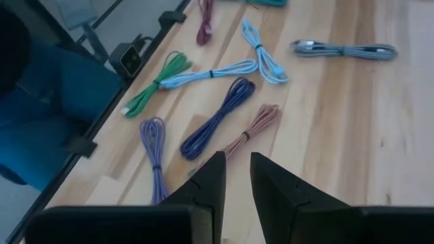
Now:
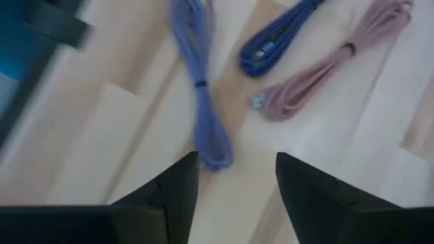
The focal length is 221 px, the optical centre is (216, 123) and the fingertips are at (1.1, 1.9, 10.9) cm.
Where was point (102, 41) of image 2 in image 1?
[102, 151]
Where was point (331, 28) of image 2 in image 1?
[236, 124]
